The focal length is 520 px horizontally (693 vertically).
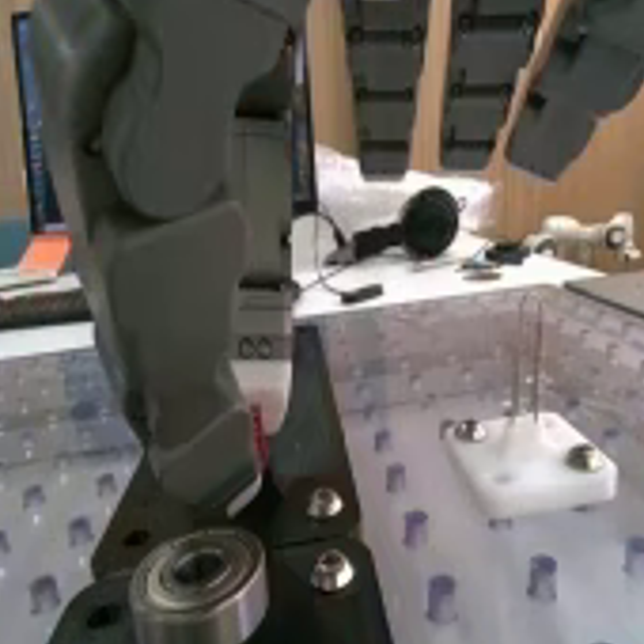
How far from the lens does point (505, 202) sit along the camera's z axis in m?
2.538

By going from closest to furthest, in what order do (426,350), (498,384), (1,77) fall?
(498,384)
(426,350)
(1,77)

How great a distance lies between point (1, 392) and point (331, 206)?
2.596 feet

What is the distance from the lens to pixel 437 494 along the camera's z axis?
0.151 meters

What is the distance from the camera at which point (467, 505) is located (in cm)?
14.4

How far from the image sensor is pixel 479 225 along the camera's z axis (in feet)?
3.635

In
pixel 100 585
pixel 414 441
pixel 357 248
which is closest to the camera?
pixel 100 585

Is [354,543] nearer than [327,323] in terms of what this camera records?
Yes

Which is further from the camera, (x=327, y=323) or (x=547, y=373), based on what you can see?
(x=327, y=323)

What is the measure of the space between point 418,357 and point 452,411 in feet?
0.204

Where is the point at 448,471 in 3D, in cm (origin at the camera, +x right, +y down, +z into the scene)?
(4.0, 3.6, 16.1)

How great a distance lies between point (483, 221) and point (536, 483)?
1037 millimetres

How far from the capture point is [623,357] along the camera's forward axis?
22.8 centimetres

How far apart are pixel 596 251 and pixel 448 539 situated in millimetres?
2887

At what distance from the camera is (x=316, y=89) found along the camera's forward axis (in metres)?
2.581

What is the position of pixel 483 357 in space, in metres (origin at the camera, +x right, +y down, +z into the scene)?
(0.079, 0.013, 0.250)

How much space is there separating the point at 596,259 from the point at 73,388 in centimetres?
286.4

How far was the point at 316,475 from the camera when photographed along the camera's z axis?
0.152 metres

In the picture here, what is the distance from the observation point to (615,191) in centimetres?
264.5

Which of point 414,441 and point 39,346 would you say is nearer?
point 414,441

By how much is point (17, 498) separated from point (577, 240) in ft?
8.601

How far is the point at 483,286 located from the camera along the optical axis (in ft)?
2.325

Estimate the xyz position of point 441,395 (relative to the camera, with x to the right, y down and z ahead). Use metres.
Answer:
(0.050, 0.023, 0.214)
